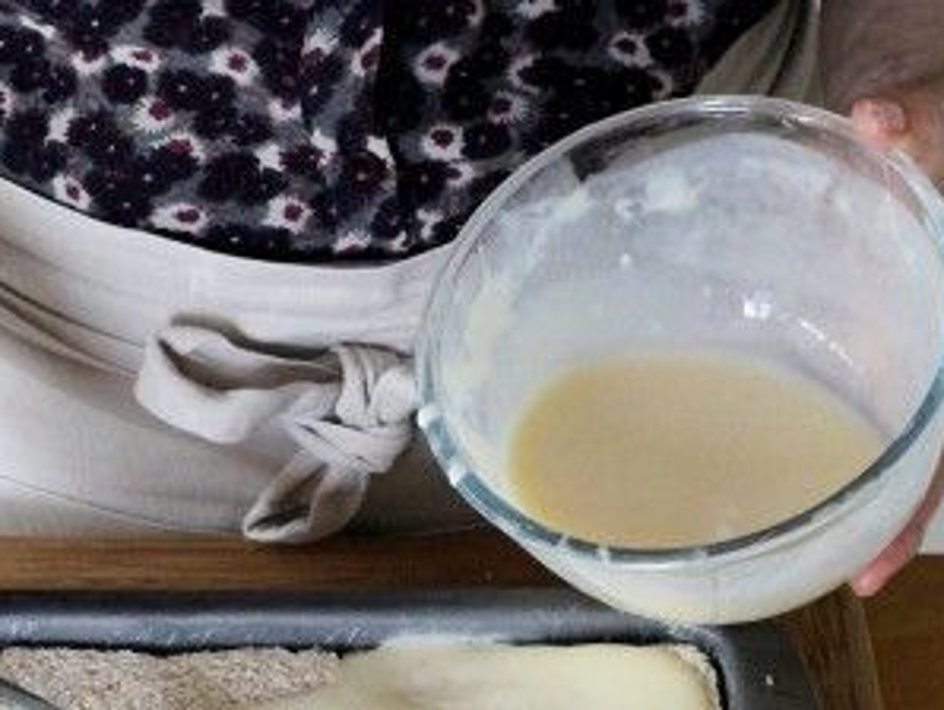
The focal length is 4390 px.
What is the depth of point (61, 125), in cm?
126.2
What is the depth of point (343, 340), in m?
1.295
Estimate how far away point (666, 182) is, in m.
1.172
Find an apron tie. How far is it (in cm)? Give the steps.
Position in the image: (296, 407)
Edge pixels: (144, 359), (394, 461)
Size in pixels = sqrt((394 - 144)^2 + (461 - 359)^2) = 270 px
Physical size: about 7.9 cm
Distance = focal length * physical size / size in pixels = 4390 * 7.9 / 270 = 128.4 cm
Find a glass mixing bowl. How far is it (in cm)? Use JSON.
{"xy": [708, 286], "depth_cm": 117.5}
